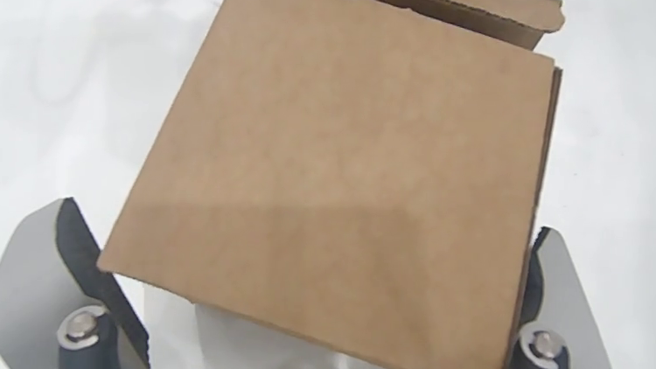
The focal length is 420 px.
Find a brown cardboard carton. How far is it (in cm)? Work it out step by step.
Position in the image: (345, 152)
Opposite edges: (181, 90), (535, 204)
Apparent size = √((535 − 181)² + (204 − 90)²) = 372 px
True size ≈ 8.1 cm
Depth = focal length × true size ÷ apparent size = 420 × 8.1 ÷ 372 = 9.1 cm
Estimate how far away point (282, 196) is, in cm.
8.6
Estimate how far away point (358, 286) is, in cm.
8.2
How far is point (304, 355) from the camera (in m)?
0.153
